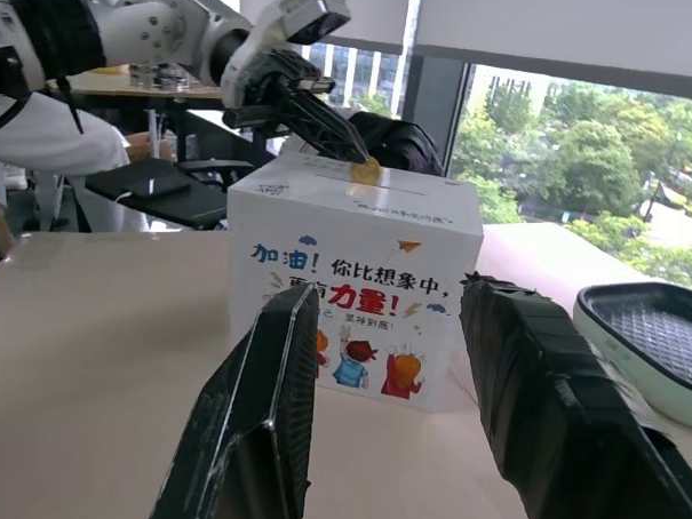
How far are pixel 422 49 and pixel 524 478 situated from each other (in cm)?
115.0

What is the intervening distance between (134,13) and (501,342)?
35.2cm

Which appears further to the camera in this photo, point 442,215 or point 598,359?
point 442,215

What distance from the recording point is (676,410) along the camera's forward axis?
1.112 feet

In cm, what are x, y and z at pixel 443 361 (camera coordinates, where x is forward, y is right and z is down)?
(30.4, 6.5, 6.9)

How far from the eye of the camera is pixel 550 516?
64 millimetres

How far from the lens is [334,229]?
29.0cm

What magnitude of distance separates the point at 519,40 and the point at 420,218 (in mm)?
721

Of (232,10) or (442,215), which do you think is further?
(232,10)

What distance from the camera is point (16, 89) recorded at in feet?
0.962

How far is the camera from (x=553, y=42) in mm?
772

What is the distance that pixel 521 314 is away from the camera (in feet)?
0.245

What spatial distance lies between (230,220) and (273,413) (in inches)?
10.23

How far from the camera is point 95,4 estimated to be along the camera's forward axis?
0.306 meters

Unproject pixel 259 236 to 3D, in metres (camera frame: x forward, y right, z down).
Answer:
(0.305, -0.058, -0.016)

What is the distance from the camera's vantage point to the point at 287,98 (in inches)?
13.30

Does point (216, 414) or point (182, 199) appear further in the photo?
point (182, 199)

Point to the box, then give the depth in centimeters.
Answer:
[354,287], 30.1 centimeters
